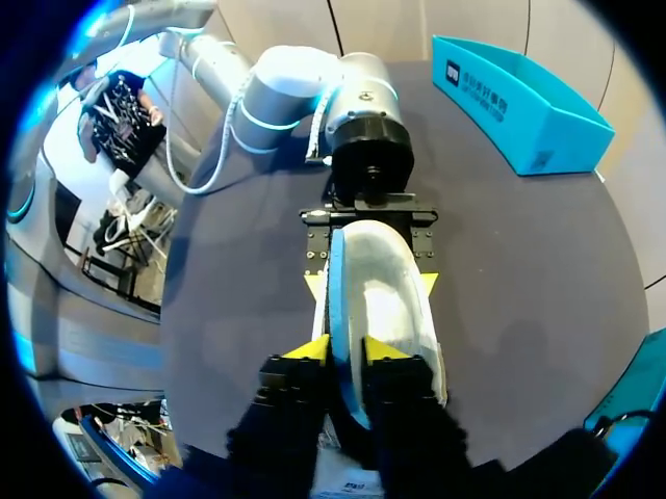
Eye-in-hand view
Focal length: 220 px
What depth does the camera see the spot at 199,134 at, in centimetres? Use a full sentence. The range from the camera to the spot at 199,134 is 140.7 cm.
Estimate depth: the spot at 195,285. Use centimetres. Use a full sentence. In camera coordinates, the spot at 195,285 has a depth of 28.2 cm.
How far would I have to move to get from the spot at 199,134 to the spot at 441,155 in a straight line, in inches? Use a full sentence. The direct distance between the spot at 199,134 and the spot at 441,155 works out to 81.6 in.
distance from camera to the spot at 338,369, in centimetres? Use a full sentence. The spot at 338,369 lies at roughly 9.3 cm from the camera.
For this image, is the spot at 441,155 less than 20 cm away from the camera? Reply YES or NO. NO
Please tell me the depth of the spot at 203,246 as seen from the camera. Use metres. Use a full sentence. In this image, the depth of the spot at 203,246 is roughly 0.308 m.
